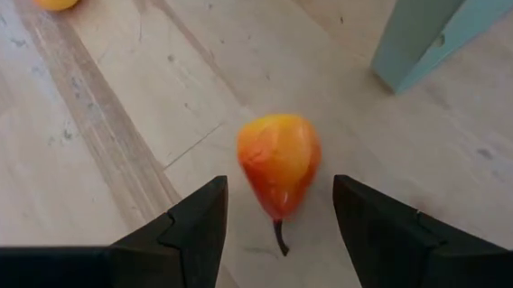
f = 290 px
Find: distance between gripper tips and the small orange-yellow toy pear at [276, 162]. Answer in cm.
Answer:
Approximately 1.4 centimeters.
